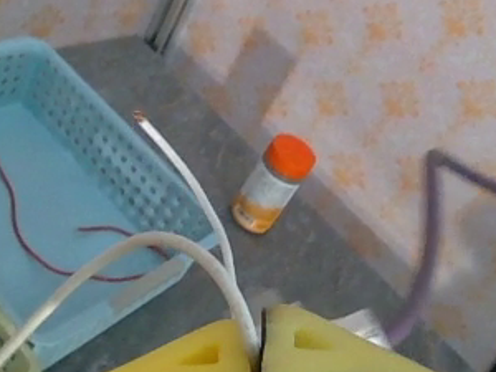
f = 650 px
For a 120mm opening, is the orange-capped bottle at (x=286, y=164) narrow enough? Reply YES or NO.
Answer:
YES
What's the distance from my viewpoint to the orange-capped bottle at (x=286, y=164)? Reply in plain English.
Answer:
Roughly 673mm from the viewpoint.
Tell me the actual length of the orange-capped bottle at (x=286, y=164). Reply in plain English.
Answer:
Approximately 116mm.
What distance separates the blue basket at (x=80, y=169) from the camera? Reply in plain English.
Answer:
Depth: 673mm.
